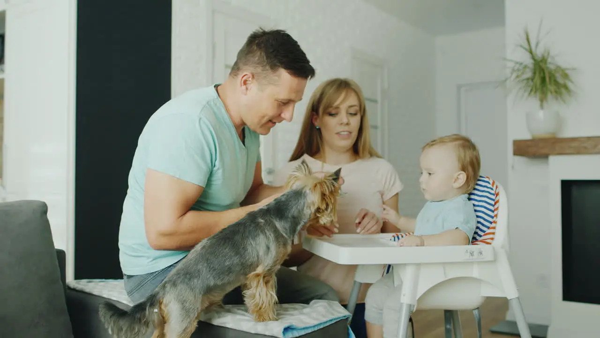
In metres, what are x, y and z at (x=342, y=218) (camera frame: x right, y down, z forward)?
(0.20, 0.23, 2.29)

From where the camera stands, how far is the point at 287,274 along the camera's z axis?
6.03 feet

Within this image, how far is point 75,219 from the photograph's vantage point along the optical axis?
2.74m

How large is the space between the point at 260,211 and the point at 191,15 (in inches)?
98.5

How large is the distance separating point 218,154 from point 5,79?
2.18 metres

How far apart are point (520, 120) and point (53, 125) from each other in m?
3.33

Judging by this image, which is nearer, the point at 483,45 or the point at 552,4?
the point at 552,4

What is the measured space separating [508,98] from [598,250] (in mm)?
1307

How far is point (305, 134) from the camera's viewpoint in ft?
8.10

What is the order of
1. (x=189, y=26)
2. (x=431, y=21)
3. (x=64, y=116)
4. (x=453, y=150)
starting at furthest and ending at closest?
(x=431, y=21)
(x=189, y=26)
(x=64, y=116)
(x=453, y=150)

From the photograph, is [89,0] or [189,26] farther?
[189,26]

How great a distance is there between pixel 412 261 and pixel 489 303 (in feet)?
11.8

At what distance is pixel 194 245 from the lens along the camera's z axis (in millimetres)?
1468

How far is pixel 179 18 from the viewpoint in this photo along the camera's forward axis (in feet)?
11.2

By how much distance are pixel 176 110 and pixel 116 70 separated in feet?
5.68

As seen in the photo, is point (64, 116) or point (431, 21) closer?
point (64, 116)

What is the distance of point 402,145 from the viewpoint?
6309 millimetres

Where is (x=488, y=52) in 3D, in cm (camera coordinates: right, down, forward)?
(252, -155, 657)

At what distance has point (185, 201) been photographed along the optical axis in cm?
140

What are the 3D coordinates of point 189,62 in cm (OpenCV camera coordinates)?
(-78, -75, 350)

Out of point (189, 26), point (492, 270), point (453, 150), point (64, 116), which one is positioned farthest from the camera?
point (189, 26)

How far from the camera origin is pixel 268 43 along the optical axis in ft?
5.14

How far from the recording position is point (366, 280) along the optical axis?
6.01 ft
